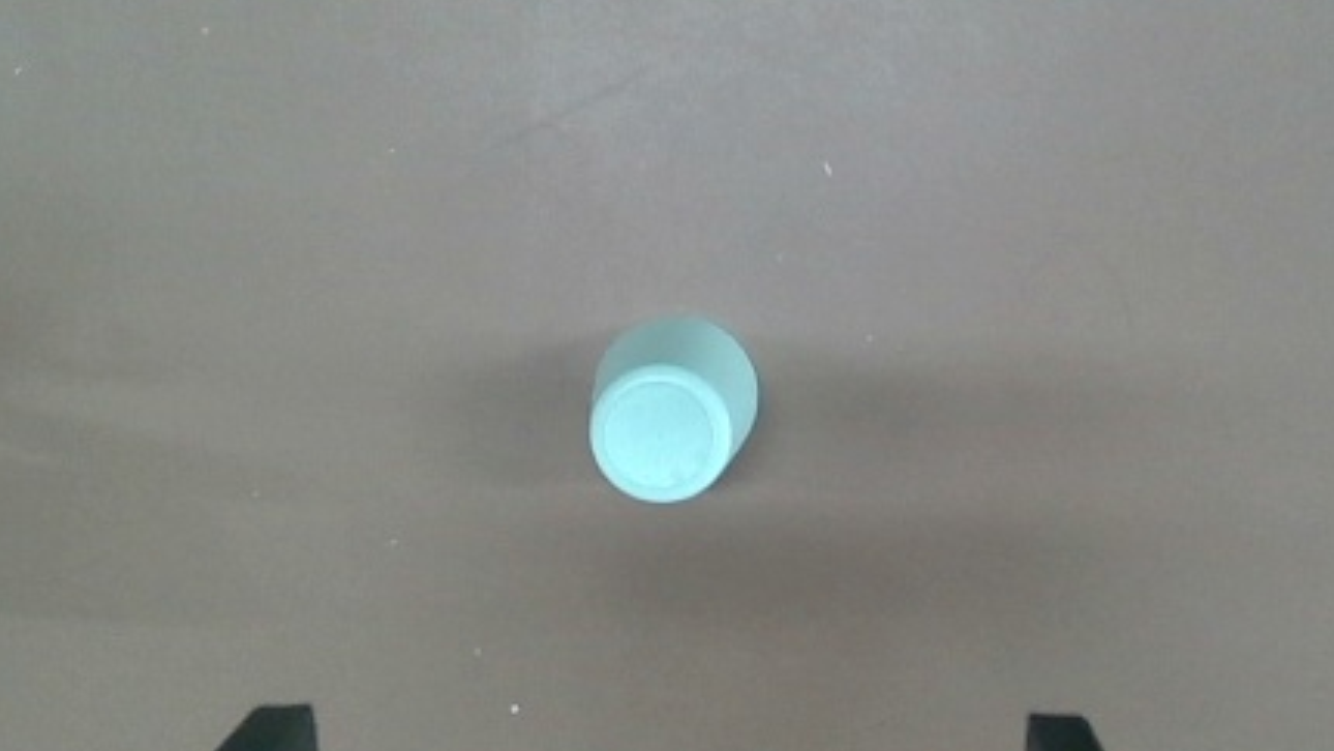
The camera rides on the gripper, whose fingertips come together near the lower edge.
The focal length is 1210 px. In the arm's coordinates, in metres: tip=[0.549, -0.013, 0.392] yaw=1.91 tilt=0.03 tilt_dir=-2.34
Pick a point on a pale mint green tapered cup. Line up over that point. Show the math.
Pale mint green tapered cup: at (677, 380)
Spot straight below the gripper: (743, 361)
Offset right in the image ≈ -0.025 m
Offset up in the image ≈ 0.002 m
Image right, in the arm's axes = (cos(yaw), sin(yaw)) = (cos(1.91), sin(1.91)) = (-0.333, 0.943)
Image up, in the arm's axes = (-sin(yaw), cos(yaw)) = (-0.943, -0.333)
Move = offset right × image right + offset up × image up = -0.025 × (-0.333, 0.943) + 0.002 × (-0.943, -0.333) = (0.006, -0.024) m
Goal = tip + move = (0.549, -0.013) + (0.006, -0.024) = (0.555, -0.037) m
Distance to move = √(0.006² + (-0.024)²) = 0.025 m
Lined up before the move (within 0.02 m)? 0.025 ≥ 0.02, so no
